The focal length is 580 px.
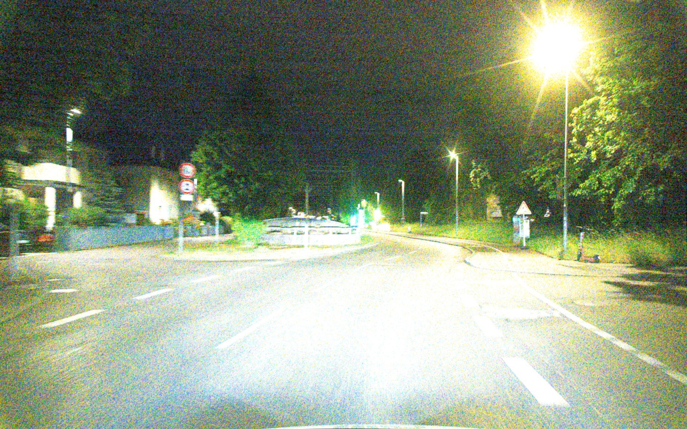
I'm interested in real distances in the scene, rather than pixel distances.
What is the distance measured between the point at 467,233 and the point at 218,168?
35884 mm

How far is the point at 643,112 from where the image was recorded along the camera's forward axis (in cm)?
1721

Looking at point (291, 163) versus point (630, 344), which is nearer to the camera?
point (630, 344)

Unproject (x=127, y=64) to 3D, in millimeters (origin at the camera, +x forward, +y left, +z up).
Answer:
(13126, 5037, 3181)

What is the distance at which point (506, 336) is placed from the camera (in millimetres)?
7826

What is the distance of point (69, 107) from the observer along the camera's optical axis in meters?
11.5

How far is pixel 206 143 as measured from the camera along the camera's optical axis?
2704 centimetres

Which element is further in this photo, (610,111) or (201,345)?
(610,111)

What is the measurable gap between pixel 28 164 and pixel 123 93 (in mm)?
2252

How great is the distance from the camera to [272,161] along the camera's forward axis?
27560mm

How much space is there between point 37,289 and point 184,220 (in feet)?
158

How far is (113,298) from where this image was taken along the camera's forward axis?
1158 cm

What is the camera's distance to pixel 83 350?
22.4ft

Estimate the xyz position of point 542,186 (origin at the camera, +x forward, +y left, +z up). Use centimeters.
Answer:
(3265, -1092, 135)

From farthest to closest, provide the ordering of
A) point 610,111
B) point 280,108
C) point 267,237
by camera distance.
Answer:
point 267,237 > point 280,108 > point 610,111

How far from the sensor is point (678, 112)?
65.7 feet

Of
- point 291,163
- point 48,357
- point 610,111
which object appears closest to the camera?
point 48,357

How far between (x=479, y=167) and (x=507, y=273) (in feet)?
126

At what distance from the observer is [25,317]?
30.1ft

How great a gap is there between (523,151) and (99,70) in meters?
31.0

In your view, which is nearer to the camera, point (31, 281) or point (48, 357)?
point (48, 357)

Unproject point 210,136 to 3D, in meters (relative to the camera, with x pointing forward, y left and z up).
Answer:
(28.51, 6.85, 3.53)

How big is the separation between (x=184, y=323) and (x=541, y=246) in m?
27.6
